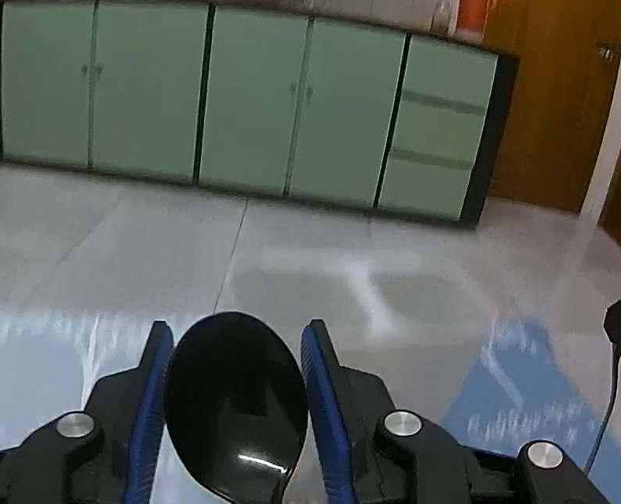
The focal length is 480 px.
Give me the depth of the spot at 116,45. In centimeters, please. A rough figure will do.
163
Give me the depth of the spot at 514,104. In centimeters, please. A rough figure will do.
232
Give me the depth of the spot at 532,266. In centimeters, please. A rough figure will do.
187
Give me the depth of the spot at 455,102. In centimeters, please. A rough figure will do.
176
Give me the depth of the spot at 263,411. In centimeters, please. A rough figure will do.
12
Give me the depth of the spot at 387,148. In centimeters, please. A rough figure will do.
185
